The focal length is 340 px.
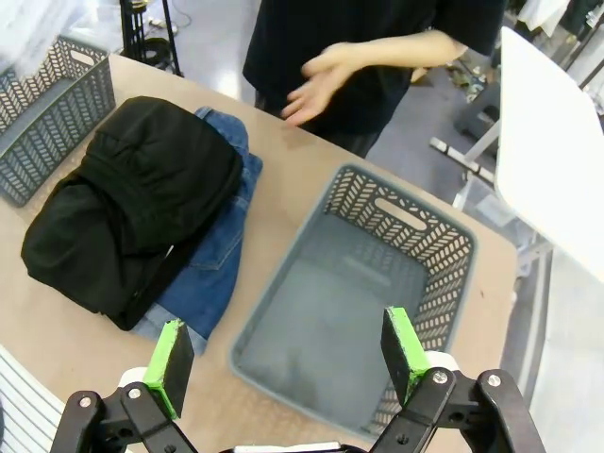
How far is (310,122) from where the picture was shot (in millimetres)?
716

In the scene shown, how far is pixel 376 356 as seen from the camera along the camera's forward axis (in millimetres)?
463

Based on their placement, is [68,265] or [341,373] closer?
[68,265]

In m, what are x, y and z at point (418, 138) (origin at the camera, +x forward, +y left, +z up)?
(1.924, -0.697, 0.577)

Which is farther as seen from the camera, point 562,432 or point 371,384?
point 562,432

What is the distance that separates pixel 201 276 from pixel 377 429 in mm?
308

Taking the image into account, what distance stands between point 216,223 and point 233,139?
0.450ft

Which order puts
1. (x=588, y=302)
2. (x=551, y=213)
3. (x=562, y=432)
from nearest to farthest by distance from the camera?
(x=551, y=213) < (x=562, y=432) < (x=588, y=302)

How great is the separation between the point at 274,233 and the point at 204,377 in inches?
9.14

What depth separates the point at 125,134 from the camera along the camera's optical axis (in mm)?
370

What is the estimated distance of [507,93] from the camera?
2.896 feet

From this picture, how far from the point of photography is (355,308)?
48.8 cm

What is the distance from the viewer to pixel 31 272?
0.33 meters

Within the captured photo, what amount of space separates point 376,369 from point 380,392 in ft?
0.11

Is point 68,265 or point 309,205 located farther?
point 309,205

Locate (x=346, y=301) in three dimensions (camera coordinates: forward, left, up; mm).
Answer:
(490, -65, -97)

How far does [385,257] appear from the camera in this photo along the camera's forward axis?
532mm

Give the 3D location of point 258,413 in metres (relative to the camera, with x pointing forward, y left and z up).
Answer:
(0.405, 0.057, -0.233)

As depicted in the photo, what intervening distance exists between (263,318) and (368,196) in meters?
0.22

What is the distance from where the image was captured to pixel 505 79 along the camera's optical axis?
927mm

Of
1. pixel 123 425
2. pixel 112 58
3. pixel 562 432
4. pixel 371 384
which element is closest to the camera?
pixel 123 425

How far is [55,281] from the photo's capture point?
1.067 feet

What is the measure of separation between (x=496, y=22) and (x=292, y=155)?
0.43 meters
